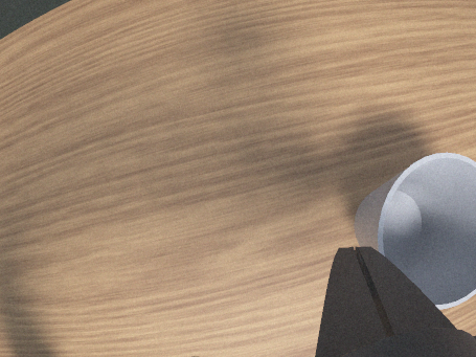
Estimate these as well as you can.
Sideways adjustment for the cup at pixel (437, 226), in m? No need to be exact.
Right 0.09 meters.
Sideways adjustment for the point at (202, 107), in m? No need to be exact.
Left 0.10 meters.
How far is the point at (320, 164) from the end effector fingertips, in m? No need to be exact.
Around 0.11 meters.
Depth estimate for the cup at pixel (437, 226), please. [m] No need to be exact.
Around 0.22 meters.
